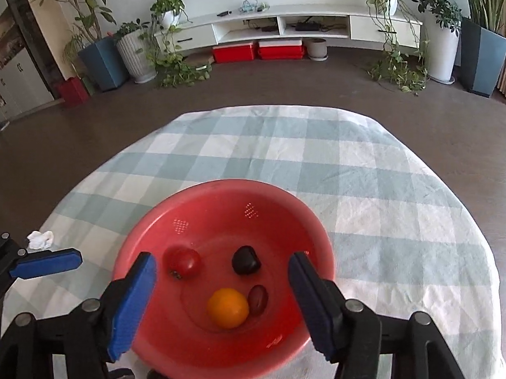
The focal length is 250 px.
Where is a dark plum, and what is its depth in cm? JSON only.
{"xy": [245, 260], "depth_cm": 23.7}
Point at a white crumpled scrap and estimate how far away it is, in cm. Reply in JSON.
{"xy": [40, 238], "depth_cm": 32.8}
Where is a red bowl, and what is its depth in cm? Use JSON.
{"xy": [154, 350], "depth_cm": 16.2}
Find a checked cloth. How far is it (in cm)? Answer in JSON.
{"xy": [364, 173], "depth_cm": 29.4}
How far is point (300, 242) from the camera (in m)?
0.22
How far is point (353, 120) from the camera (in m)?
0.37
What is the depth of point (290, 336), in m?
0.15
